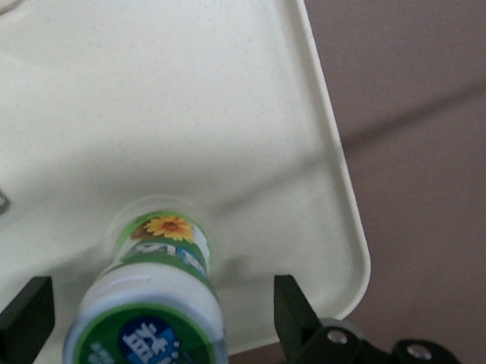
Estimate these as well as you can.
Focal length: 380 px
The cream tray at [166, 60] lies ahead of the gripper tips, along the gripper axis, by 0.044 metres.
The gap from the gripper tips to the green gum at [150, 332] is around 0.039 metres.
Viewed through the wrist-mounted camera, the cream tray at [166, 60] is displaced vertically from the gripper's boresight by 0.093 metres up.
